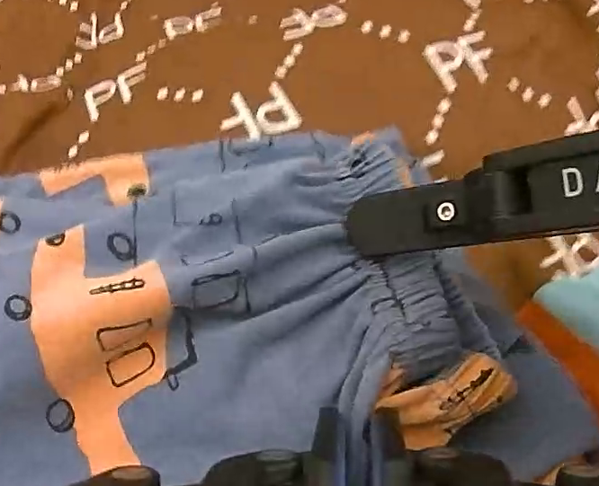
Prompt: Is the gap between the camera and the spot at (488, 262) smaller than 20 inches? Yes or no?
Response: Yes.

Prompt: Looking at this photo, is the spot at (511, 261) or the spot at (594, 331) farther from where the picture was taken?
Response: The spot at (511, 261).

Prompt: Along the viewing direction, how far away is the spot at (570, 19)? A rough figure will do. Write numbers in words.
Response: Thirteen inches.

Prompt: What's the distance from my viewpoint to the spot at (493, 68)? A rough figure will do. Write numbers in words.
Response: Twelve inches.

